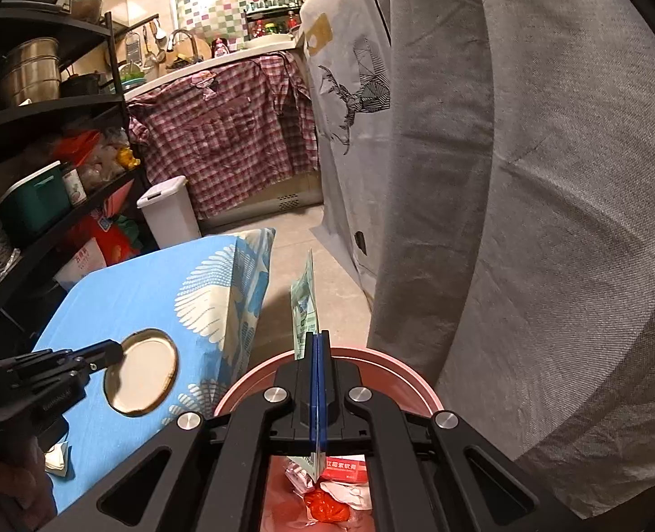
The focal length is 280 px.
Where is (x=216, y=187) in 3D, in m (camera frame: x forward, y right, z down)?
(1.164, -0.506, -0.362)

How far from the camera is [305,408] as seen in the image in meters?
0.08

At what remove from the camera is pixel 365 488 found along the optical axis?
1.004ft

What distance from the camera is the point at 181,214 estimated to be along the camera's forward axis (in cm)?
101.2

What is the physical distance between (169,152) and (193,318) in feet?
3.41

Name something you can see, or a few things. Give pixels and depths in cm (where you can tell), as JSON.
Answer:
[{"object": "white lidded bin", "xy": [168, 208], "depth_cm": 96.8}, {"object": "red-and-white box", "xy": [346, 470], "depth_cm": 32.1}, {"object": "white paper scrap", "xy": [57, 460]}, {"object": "lid", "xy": [145, 375], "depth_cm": 16.8}, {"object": "pink trash bin", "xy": [407, 370], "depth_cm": 28.1}, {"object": "red wrapper", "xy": [328, 508], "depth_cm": 30.2}]

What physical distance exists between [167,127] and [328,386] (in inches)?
51.19

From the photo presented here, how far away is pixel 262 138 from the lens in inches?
43.37

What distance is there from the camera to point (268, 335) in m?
0.74

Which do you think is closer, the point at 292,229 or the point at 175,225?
the point at 175,225

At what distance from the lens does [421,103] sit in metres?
0.22

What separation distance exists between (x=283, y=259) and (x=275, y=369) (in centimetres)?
74.2

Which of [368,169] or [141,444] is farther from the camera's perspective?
[368,169]

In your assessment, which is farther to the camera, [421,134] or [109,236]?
[109,236]

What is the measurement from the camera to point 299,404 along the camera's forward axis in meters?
0.08

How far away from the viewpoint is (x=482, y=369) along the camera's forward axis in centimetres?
24.6

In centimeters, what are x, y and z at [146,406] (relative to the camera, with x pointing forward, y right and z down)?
(14.5, -12.6, 9.8)

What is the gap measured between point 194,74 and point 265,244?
907 millimetres
